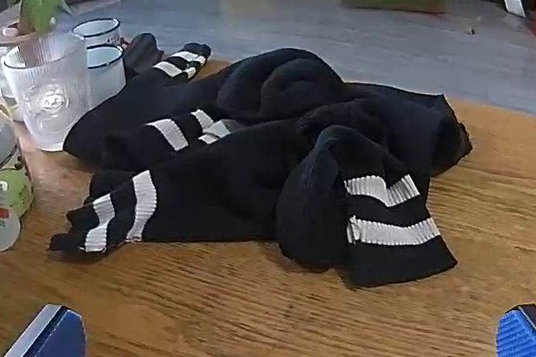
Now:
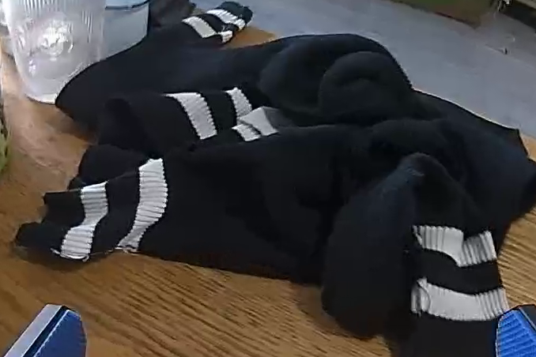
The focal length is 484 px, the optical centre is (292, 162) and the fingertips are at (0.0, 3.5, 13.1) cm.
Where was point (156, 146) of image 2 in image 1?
[146, 164]
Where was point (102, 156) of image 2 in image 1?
[106, 178]
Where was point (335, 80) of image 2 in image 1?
[276, 87]
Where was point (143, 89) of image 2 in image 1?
[129, 125]
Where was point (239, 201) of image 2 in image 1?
[211, 190]
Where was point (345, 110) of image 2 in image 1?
[284, 108]
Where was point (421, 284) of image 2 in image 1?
[352, 221]
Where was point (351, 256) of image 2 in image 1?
[294, 212]
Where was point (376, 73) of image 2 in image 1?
[309, 74]
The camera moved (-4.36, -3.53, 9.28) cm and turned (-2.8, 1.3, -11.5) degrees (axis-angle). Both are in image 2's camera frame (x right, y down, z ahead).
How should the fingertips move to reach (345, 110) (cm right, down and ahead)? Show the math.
Same point in image 1: (284, 108)
Lens distortion: small
With the camera's turn undone = (284, 108) rotated by (2.8, -1.3, 11.5) degrees = (286, 82)
Parallax in x = 286 − 345 = -59 px
Pixels from centre = 286 − 292 = -6 px
Depth = (focal length × move right − pixels from centre × move ahead) ÷ parallax = (484 × (-4.36) − (-6) × 9.28) ÷ (-59) = (-2110.24 − (-55.68)) ÷ (-59) = -2054.56 ÷ (-59) = 34.8 cm
Right of the camera = (x − centre x) × depth ÷ focal length = (345 − 292) × 34.8 ÷ 484 = 3.8 cm
Down from the camera = (y − centre y) × depth ÷ focal length = (110 − 162) × 34.8 ÷ 484 = -3.7 cm
From the fingertips = (right, down, depth) − fingertips = (3.8, -3.7, 34.8) − (0.0, 3.5, 13.1) = (3.8, -7.2, 21.7) cm
Would the fingertips close on that exact spot? no
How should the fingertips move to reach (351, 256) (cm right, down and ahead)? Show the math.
Same point in image 1: (294, 212)
Lens distortion: small
With the camera's turn undone = (294, 212) rotated by (2.8, -1.3, 11.5) degrees = (275, 187)
Parallax in x = 275 − 351 = -76 px
Pixels from centre = 275 − 292 = -17 px
Depth = (focal length × move right − pixels from centre × move ahead) ÷ parallax = (484 × (-4.36) − (-17) × 9.28) ÷ (-76) = (-2110.24 − (-157.76)) ÷ (-76) = -1952.48 ÷ (-76) = 25.7 cm
Right of the camera = (x − centre x) × depth ÷ focal length = (351 − 292) × 25.7 ÷ 484 = 3.1 cm
Down from the camera = (y − centre y) × depth ÷ focal length = (256 − 162) × 25.7 ÷ 484 = 5.0 cm
From the fingertips = (right, down, depth) − fingertips = (3.1, 5.0, 25.7) − (0.0, 3.5, 13.1) = (3.1, 1.5, 12.6) cm
Would the fingertips close on that exact spot? no
